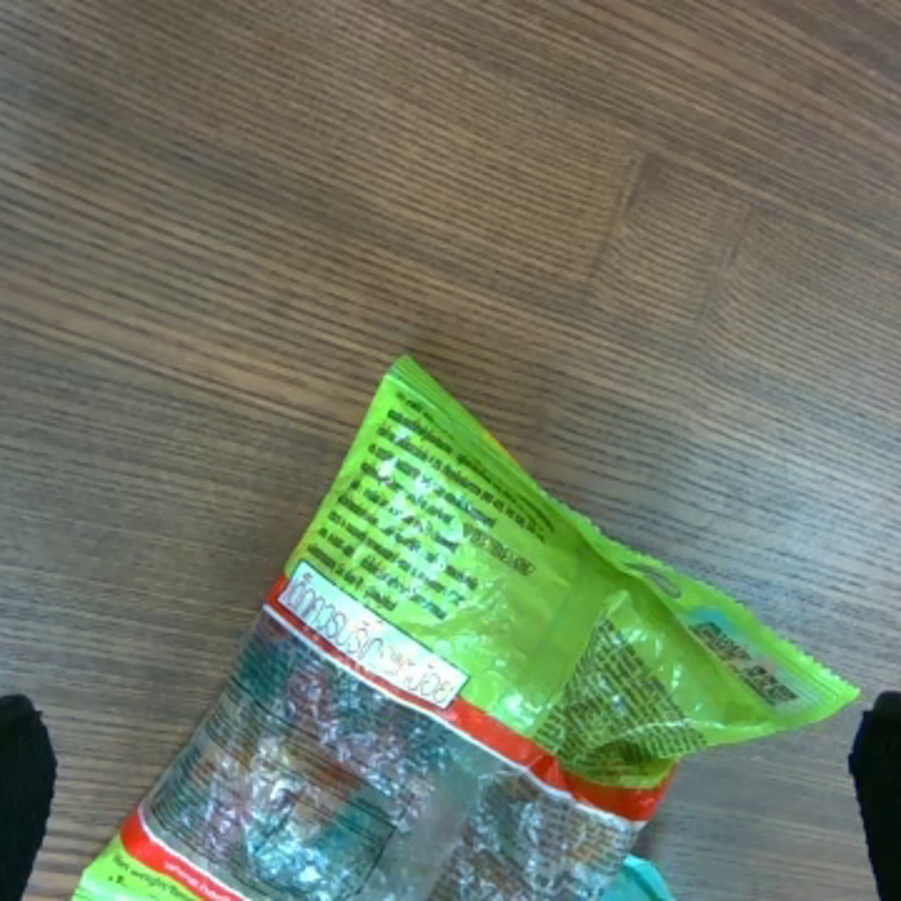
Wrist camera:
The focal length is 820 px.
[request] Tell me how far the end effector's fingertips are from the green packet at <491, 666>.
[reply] 9.7 cm
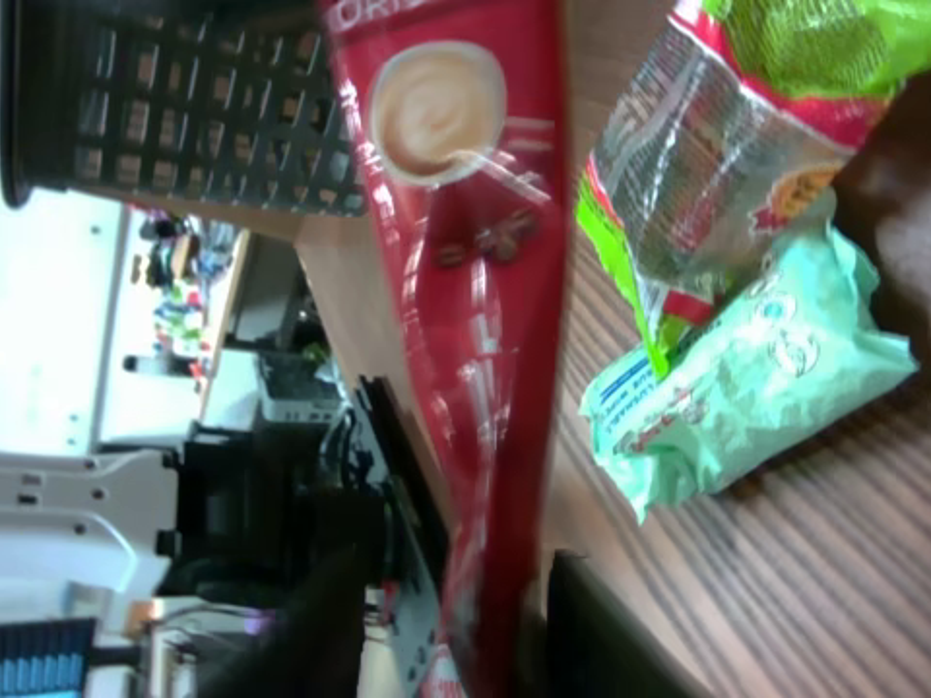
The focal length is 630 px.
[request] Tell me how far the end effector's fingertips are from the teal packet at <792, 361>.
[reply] 13.3 cm
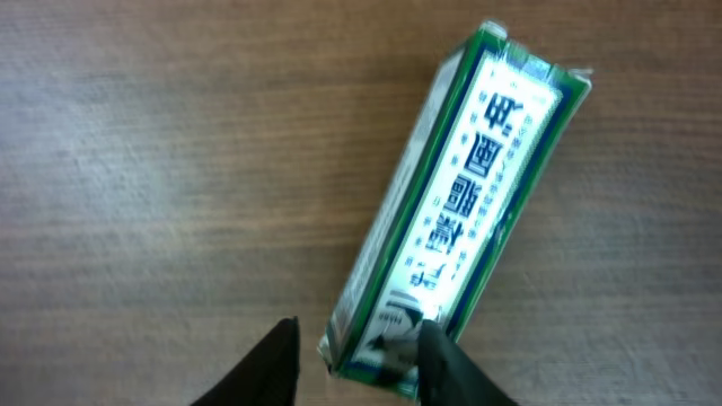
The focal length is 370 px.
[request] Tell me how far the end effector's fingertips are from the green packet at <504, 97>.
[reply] 7.0 cm
